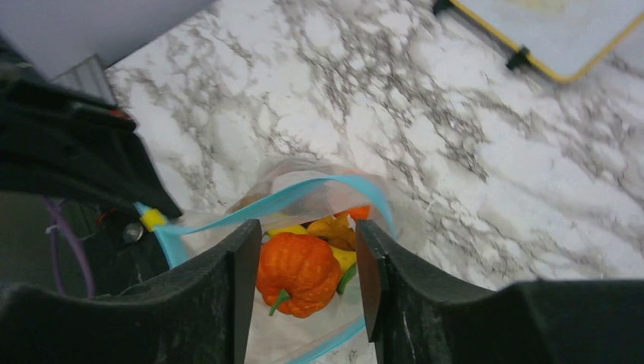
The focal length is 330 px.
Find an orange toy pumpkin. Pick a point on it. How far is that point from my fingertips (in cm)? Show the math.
Where the fingertips would meet: at (309, 224), depth ≈ 14.9 cm
Orange toy pumpkin: at (298, 271), depth ≈ 26.1 cm
Forward = object depth - fingertip depth = 26.1 - 14.9 = 11.2 cm
Right of the fingertips ≈ -1.4 cm
Down from the fingertips ≈ 5.1 cm
Distance = √(forward² + right² + down²) = √(11.2² + (-1.4)² + 5.1²) = 12.4 cm
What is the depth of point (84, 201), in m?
0.214
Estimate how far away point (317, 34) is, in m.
0.529
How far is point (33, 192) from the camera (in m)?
0.197
